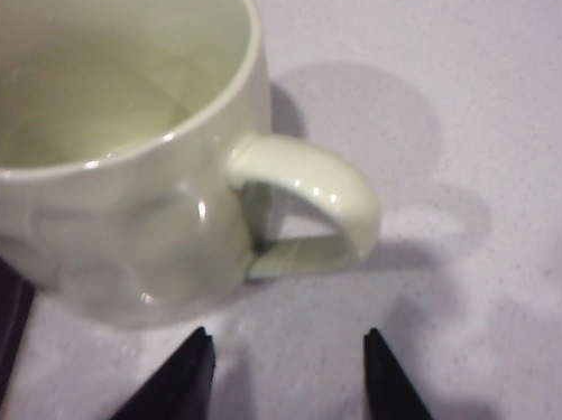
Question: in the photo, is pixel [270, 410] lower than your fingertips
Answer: Yes.

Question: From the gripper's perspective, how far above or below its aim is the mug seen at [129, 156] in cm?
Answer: Up 2.7 centimeters.

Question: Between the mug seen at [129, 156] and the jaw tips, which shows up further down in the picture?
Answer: The jaw tips.

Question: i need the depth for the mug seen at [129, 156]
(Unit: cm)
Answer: Approximately 10.3 centimeters.

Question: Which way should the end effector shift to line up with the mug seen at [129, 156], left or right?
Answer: Left.

